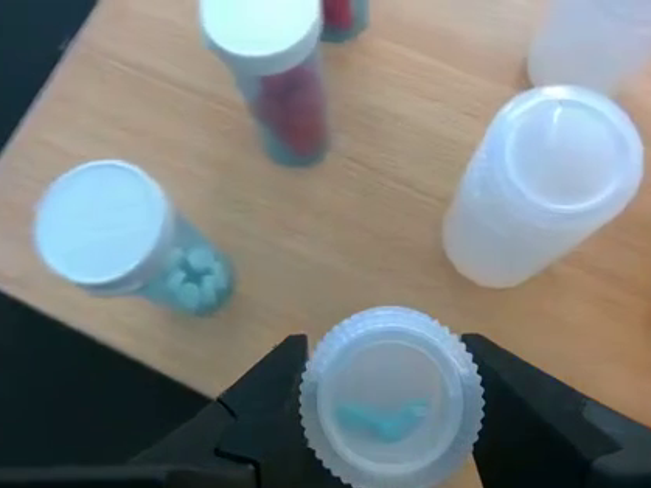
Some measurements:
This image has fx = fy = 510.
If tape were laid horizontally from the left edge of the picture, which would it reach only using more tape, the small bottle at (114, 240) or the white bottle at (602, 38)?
the white bottle
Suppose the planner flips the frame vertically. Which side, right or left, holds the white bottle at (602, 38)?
right
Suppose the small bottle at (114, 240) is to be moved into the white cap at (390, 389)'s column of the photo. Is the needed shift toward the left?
no
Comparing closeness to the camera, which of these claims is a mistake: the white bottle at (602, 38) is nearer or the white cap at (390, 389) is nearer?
the white bottle is nearer
